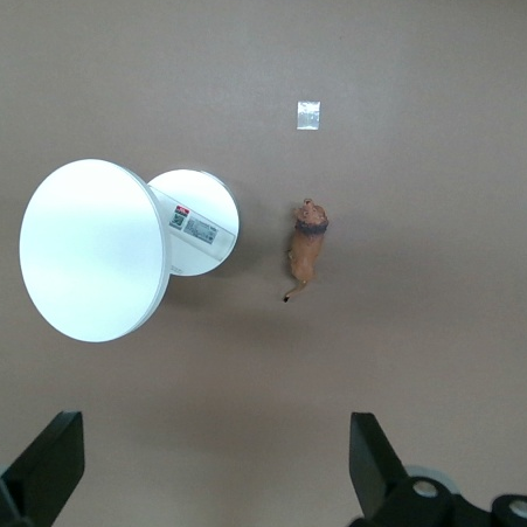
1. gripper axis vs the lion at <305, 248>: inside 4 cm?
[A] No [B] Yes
A
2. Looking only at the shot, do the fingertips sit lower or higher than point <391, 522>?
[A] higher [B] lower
A
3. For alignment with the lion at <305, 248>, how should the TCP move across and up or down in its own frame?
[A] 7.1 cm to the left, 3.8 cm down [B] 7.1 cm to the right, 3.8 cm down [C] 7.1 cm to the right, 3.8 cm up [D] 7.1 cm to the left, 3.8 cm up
C
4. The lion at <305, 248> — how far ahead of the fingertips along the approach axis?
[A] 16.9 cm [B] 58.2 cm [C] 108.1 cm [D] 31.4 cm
D
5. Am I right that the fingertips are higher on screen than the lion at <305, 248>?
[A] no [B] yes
A
